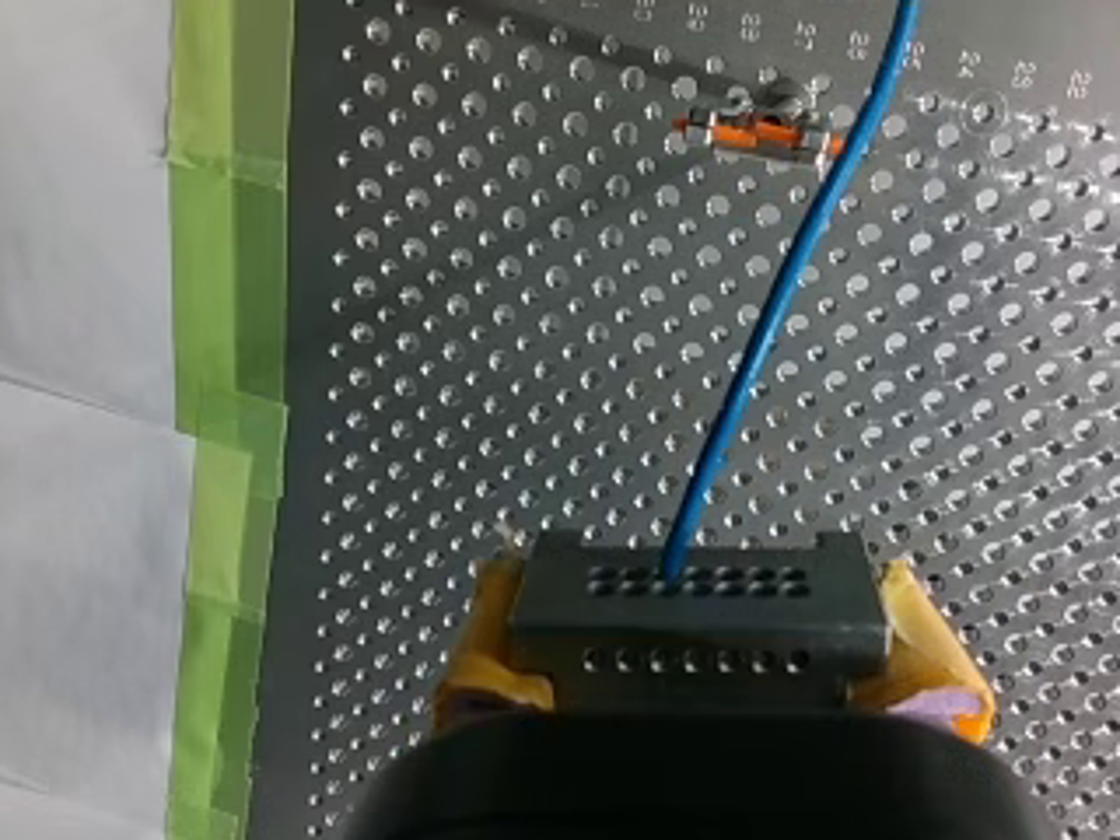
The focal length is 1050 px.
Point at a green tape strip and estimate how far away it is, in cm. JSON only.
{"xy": [211, 285], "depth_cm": 44.9}
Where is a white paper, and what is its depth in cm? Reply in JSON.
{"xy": [64, 477], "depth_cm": 49.6}
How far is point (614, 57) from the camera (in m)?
0.397
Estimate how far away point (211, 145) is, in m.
0.428
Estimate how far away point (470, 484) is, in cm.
46.6
